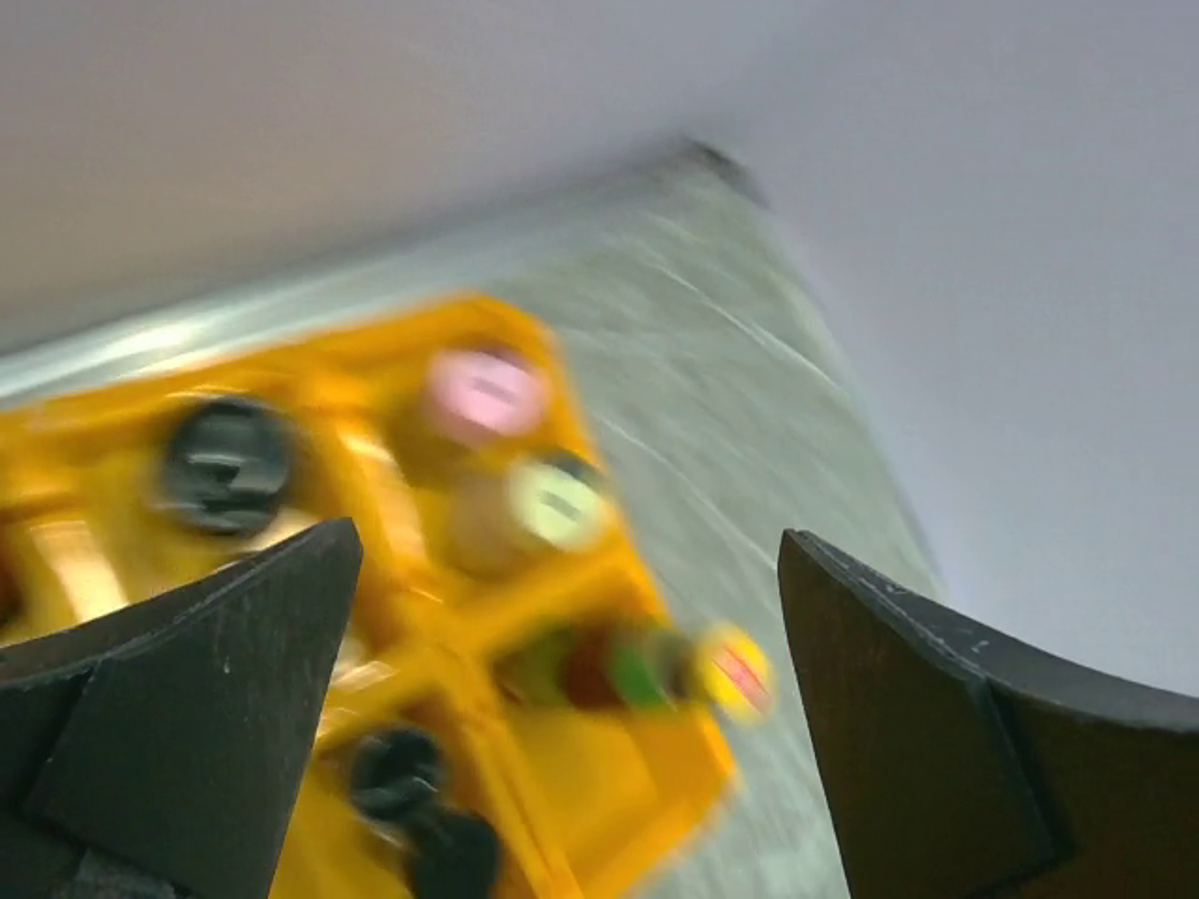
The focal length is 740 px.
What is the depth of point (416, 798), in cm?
29.7
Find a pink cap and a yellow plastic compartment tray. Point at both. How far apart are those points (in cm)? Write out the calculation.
Pink cap: at (484, 392), depth ≈ 35.3 cm
Yellow plastic compartment tray: at (589, 796), depth ≈ 44.6 cm
Gap in the image plane ≈ 24.4 cm
Depth gap = 44.6 - 35.3 = 9.3 cm
Straight-line distance = sqrt(gap in the image plane^2 + depth gap^2) = sqrt(24.4^2 + 9.3^2) = 26.1 cm
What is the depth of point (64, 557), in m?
0.293
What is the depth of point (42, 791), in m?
0.067
